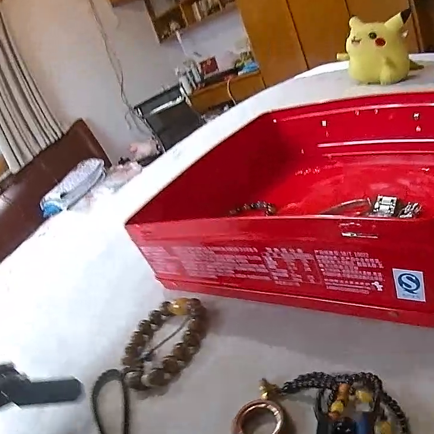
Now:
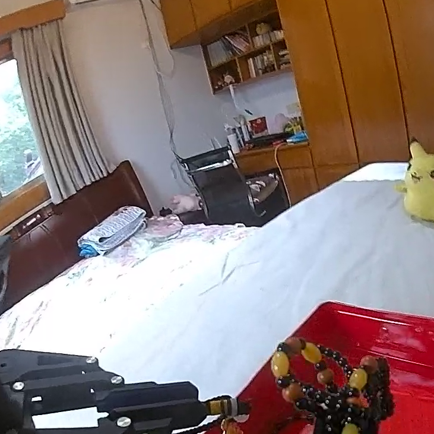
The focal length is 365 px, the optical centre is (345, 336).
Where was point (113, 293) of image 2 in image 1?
[78, 240]
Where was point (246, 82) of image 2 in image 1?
[192, 26]
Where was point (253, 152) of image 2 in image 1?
[206, 89]
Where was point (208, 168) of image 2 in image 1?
[161, 109]
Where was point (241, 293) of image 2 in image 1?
[191, 159]
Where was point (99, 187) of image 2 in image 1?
[55, 149]
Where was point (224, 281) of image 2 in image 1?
[175, 158]
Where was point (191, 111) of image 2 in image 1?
[139, 63]
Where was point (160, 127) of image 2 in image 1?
[109, 82]
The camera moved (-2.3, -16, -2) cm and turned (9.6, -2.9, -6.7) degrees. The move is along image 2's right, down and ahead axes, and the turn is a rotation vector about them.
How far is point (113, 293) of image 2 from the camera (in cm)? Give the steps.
In image 1: (78, 240)
Lens distortion: too large to triangulate
Estimated depth: about 159.2 cm
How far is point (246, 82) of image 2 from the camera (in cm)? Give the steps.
In image 1: (192, 26)
Lens distortion: too large to triangulate
Estimated depth: about 254.0 cm
